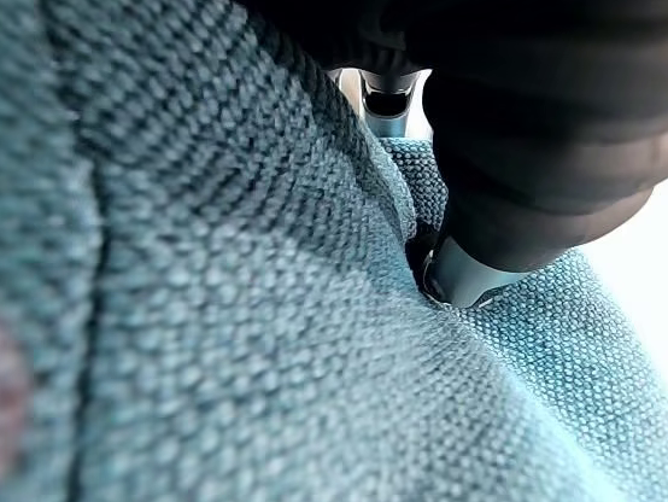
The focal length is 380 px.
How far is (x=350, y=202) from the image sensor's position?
0.068 metres

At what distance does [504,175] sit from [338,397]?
42mm

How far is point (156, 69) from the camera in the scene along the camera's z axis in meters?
0.053

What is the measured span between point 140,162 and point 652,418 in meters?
0.120

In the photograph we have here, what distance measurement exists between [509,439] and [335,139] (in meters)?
0.063

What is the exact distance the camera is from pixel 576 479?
7.0 centimetres

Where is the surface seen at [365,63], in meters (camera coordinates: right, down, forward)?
(0.006, -0.037, 0.077)

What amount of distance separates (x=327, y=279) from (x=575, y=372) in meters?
0.072

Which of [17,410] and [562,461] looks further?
[562,461]

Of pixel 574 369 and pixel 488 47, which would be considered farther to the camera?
pixel 574 369

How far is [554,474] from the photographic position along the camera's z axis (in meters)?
0.066

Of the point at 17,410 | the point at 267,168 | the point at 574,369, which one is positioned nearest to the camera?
the point at 17,410

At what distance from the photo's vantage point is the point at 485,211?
65 mm

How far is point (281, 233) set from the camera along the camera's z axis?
59 mm

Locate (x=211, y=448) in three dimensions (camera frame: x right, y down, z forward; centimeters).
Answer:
(-1.4, 2.3, 4.4)

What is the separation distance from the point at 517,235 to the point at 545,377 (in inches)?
1.76

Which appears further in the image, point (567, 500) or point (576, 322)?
point (576, 322)

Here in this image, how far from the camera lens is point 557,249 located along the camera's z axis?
0.067 metres

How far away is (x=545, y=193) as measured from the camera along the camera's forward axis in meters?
0.056

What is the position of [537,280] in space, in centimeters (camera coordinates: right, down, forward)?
(5.6, 0.8, 10.2)

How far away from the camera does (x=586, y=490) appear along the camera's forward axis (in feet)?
0.228

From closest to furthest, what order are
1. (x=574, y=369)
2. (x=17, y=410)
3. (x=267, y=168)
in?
(x=17, y=410)
(x=267, y=168)
(x=574, y=369)
